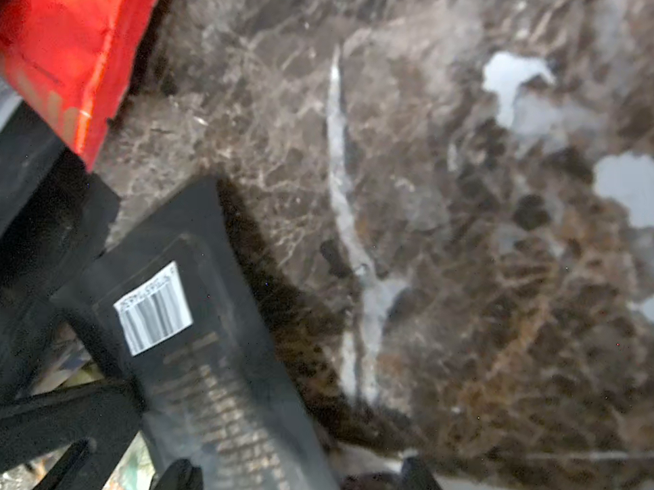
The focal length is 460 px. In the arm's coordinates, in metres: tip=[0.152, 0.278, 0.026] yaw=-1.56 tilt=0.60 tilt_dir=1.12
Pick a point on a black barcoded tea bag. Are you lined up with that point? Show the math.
Black barcoded tea bag: pixel (201, 362)
Where the gripper would land, going straight down: (330, 427)
Error right in the image: about -0.033 m
Error up in the image: about 0.009 m
Image right, in the arm's axes = (cos(yaw), sin(yaw)) = (cos(-1.56), sin(-1.56)) = (0.011, -1.000)
Image up, in the arm's axes = (-sin(yaw), cos(yaw)) = (1.000, 0.011)
Move = error right * image right + error up * image up = -0.033 * (0.011, -1.000) + 0.009 * (1.000, 0.011) = (0.009, 0.033) m
Target = tip + move = (0.152, 0.278) + (0.009, 0.033) = (0.161, 0.311) m
Length of the move = sqrt(0.009^2 + 0.033^2) = 0.034 m
Lined up (within 0.02 m)? 0.034 >= 0.02, so no
